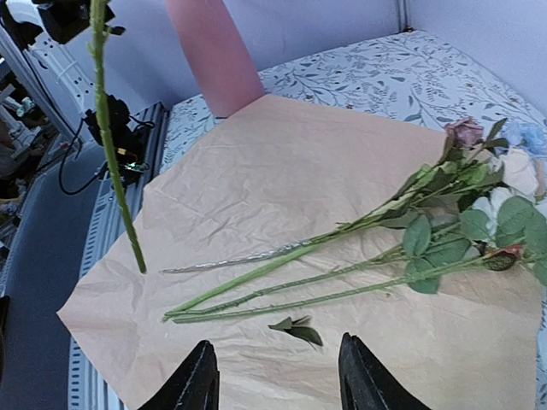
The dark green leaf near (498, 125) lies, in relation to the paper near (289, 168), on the right side of it in the image.
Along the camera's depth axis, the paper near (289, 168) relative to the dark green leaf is farther.
